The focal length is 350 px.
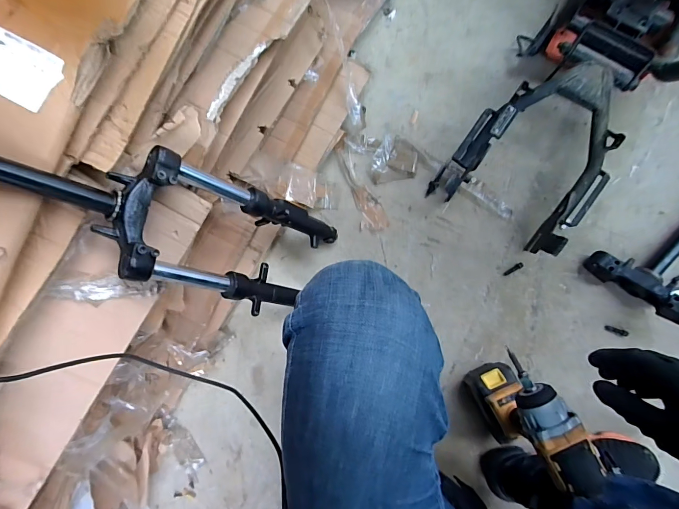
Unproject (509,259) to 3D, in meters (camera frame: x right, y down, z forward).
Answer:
(0.339, 0.011, 0.709)

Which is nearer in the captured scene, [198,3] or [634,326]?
[198,3]

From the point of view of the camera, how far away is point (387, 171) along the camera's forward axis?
74.3 centimetres

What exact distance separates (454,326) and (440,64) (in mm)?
561

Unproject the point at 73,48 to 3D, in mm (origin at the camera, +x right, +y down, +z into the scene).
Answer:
(-307, -237, 412)

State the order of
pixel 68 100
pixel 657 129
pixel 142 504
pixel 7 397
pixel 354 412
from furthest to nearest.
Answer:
pixel 657 129
pixel 142 504
pixel 7 397
pixel 68 100
pixel 354 412

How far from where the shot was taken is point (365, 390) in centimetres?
23.3

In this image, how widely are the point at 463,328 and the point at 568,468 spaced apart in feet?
0.990

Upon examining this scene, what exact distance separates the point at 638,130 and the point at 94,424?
116.2 cm

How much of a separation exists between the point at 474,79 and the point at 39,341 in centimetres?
90.0

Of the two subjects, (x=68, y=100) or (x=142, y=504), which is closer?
(x=68, y=100)

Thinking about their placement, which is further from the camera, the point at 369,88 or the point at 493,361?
the point at 369,88

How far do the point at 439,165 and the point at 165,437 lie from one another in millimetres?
770

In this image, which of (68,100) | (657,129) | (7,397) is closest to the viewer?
(68,100)

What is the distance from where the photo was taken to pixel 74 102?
41.8 cm

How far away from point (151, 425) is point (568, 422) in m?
0.693

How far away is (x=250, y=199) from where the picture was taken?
556 millimetres

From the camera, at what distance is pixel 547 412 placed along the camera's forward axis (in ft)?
1.387

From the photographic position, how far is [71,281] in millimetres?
459

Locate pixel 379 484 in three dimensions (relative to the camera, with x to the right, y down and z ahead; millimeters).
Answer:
(29, 170, 255)

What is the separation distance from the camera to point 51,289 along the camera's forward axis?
0.449m

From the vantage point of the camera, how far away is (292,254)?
74.3 cm

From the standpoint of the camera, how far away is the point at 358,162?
0.752 m
